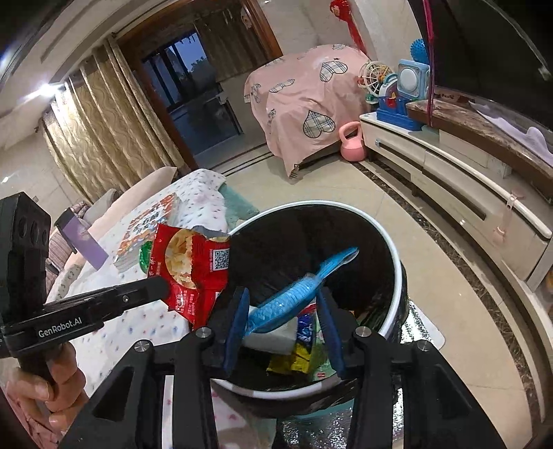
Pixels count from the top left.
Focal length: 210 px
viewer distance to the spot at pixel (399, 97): 0.718 m
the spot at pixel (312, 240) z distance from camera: 0.267 m
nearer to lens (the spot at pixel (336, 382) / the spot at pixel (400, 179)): The spot at pixel (336, 382)
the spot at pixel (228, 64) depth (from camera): 2.447 m
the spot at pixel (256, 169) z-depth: 1.789 m
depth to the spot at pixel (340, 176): 1.224 m
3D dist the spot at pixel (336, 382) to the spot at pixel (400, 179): 1.168 m
